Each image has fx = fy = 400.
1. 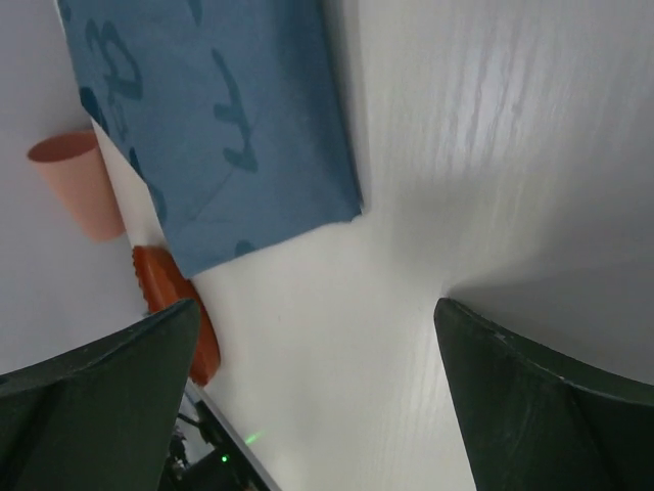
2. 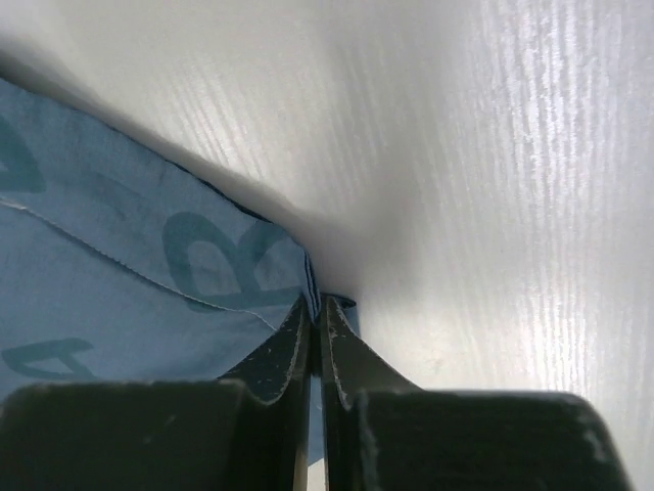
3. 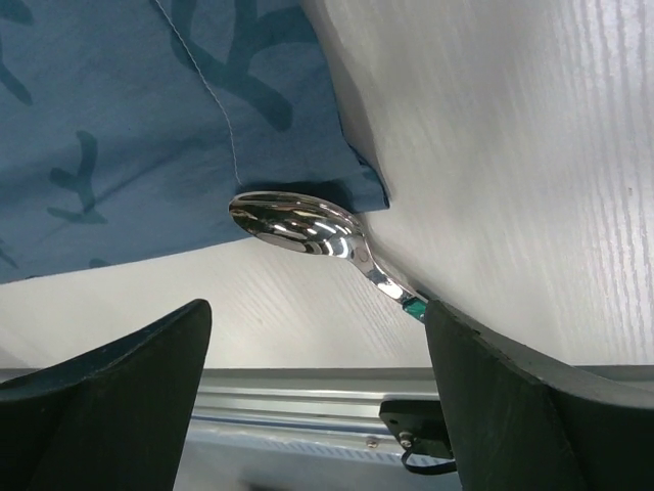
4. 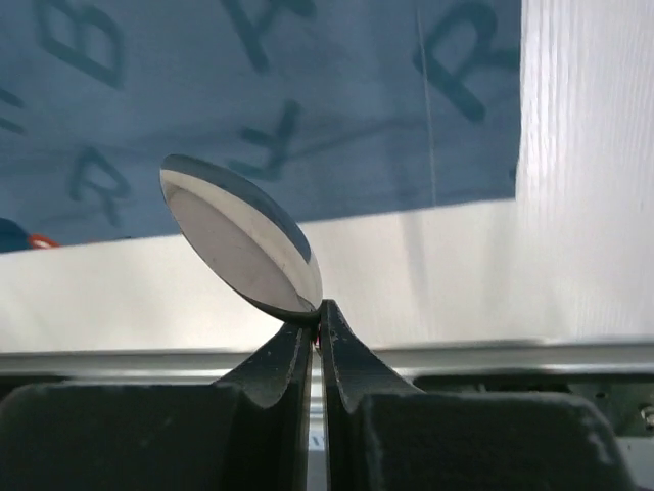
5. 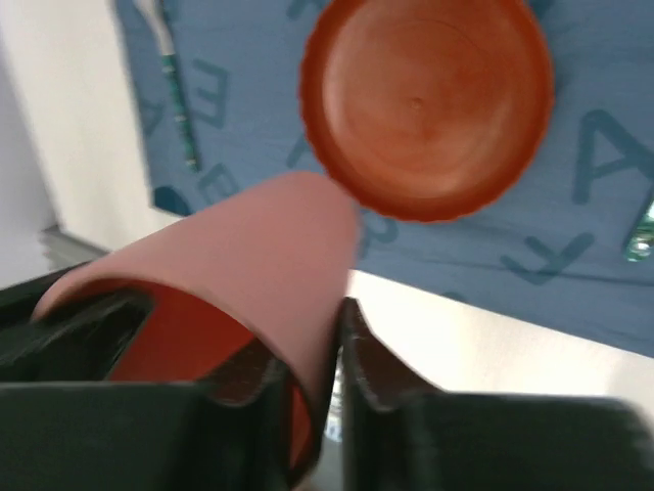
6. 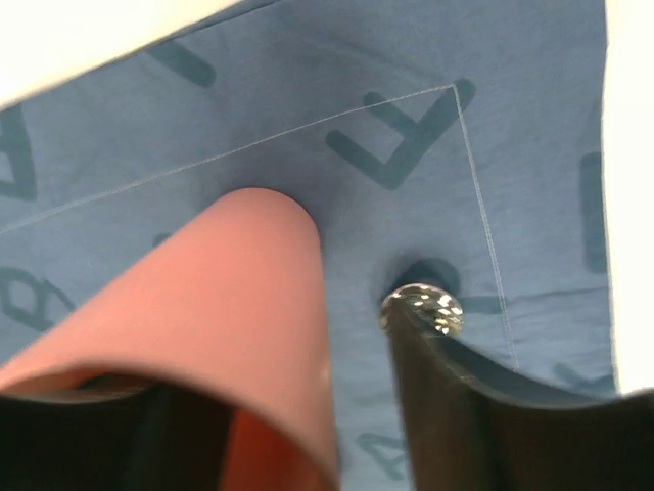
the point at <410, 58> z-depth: 154 mm.
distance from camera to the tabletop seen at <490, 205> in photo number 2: 112 mm.
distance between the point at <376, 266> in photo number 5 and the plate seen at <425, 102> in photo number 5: 151 mm.
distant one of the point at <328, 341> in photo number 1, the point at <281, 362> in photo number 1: The point at <281, 362> in photo number 1.
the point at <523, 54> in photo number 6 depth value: 149 mm.
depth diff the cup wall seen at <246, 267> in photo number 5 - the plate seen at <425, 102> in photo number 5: -176 mm.
